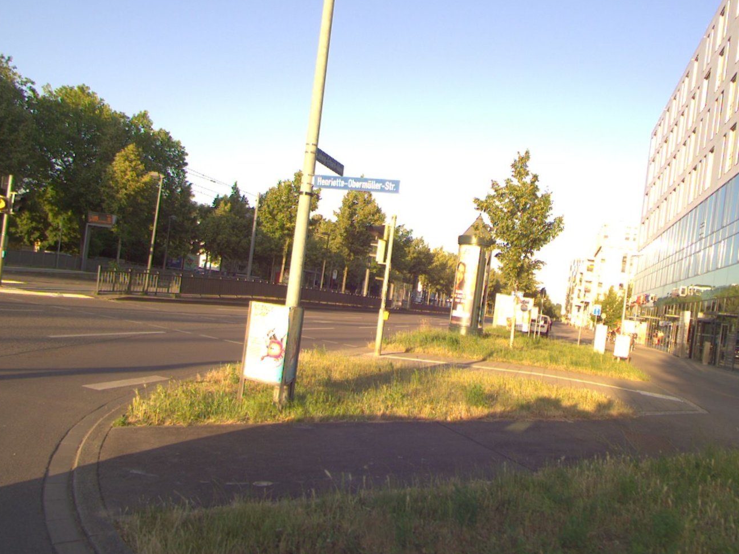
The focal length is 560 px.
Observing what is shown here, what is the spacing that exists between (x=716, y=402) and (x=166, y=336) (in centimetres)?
1194

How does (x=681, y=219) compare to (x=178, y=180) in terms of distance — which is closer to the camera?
(x=681, y=219)

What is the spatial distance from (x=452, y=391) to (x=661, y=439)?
10.1 ft

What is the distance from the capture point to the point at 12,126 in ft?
144

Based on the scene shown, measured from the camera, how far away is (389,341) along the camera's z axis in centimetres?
1715

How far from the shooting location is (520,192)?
19368 millimetres

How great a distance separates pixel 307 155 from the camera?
691cm

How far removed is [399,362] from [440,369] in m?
0.87

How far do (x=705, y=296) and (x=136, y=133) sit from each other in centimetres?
5111

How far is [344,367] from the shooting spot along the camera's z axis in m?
9.96

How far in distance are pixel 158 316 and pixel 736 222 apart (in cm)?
2993

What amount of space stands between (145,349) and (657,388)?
11.7 metres

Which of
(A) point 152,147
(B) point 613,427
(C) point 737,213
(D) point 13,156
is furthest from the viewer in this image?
(A) point 152,147

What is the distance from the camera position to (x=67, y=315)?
12.3 metres

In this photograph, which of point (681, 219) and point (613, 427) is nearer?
point (613, 427)

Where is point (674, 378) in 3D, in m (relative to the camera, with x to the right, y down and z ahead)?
(10.50, 3.34, 18.31)

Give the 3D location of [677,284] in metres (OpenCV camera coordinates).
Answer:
(24.50, 0.59, 42.53)

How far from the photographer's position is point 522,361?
49.1 ft

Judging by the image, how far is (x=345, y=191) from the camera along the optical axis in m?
42.0

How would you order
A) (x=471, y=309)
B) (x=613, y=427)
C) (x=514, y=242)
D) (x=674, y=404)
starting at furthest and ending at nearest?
(x=471, y=309), (x=514, y=242), (x=674, y=404), (x=613, y=427)

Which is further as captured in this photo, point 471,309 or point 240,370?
point 471,309

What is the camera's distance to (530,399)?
8.73m

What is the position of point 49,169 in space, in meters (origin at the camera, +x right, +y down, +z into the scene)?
(-26.62, -8.63, 50.27)
